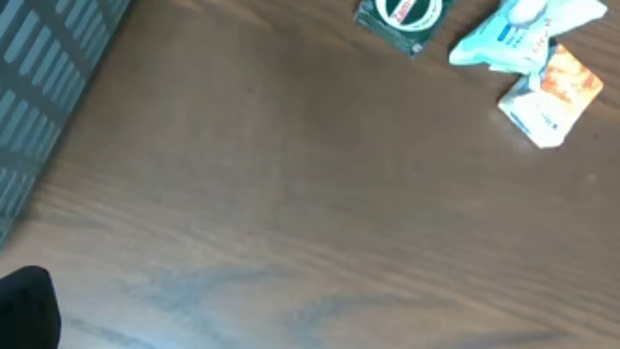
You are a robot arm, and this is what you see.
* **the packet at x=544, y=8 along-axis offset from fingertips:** 40.2 cm
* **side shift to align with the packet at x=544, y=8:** 16.4 cm right
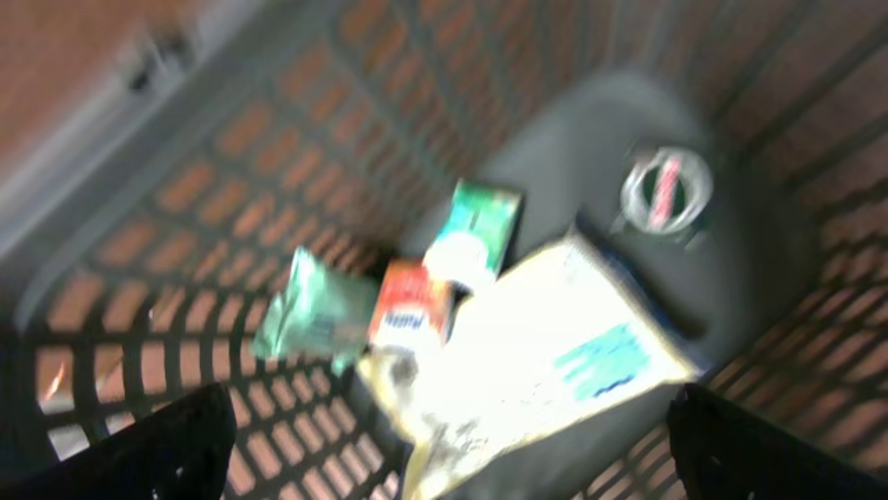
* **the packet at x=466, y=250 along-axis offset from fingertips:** 24.1 cm
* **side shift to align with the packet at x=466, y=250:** 1.5 cm right
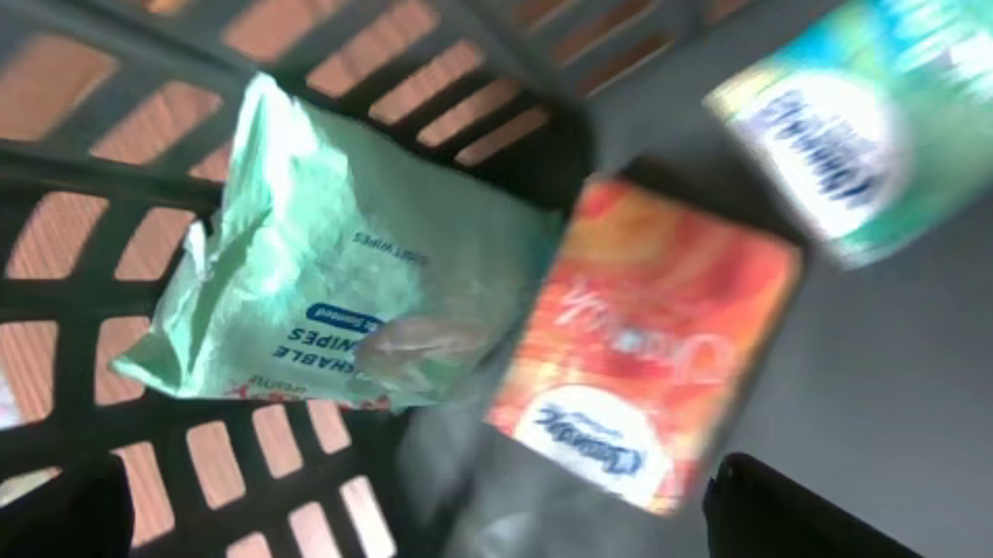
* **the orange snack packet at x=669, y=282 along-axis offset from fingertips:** 7.1 cm
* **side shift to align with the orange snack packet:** 6.2 cm right
